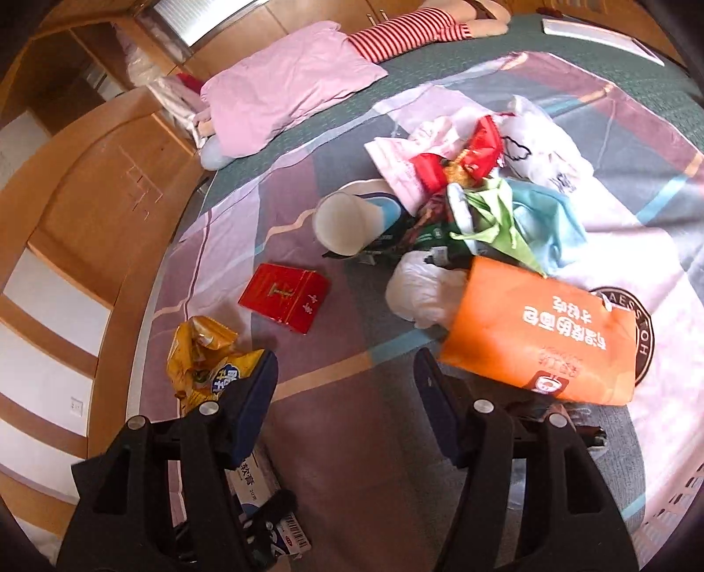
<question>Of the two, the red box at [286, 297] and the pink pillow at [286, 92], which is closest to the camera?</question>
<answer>The red box</answer>
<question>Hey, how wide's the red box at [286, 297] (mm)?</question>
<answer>56 mm</answer>
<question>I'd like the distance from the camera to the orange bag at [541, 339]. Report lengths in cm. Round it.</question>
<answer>11 cm</answer>
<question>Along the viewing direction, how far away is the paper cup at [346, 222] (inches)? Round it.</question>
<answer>8 in</answer>
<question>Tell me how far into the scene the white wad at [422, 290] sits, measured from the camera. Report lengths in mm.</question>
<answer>169 mm</answer>
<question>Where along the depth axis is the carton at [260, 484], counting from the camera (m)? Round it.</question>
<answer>0.16 m</answer>
